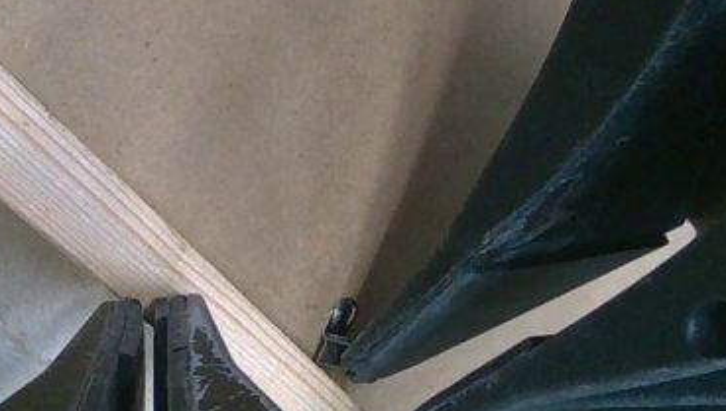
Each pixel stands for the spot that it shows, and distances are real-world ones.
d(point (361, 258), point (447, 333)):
24mm.
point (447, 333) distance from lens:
185mm.
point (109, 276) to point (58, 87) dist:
35mm.
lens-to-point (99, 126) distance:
140mm.
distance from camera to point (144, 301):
151mm.
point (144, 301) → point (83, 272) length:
14mm.
